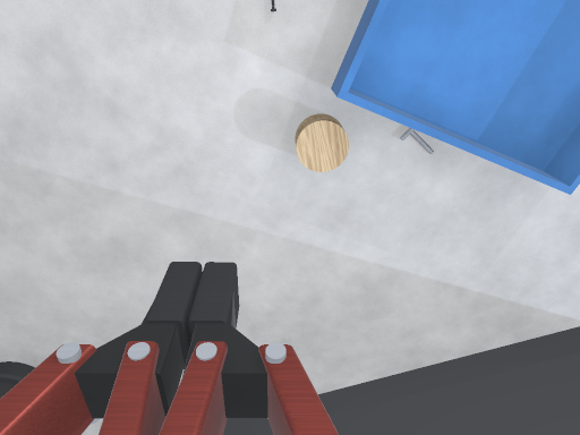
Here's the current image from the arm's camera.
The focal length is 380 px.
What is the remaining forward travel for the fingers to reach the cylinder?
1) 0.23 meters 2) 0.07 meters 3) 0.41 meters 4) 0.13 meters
1)

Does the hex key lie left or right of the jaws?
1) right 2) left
1)

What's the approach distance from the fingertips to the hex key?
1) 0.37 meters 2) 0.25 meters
2)

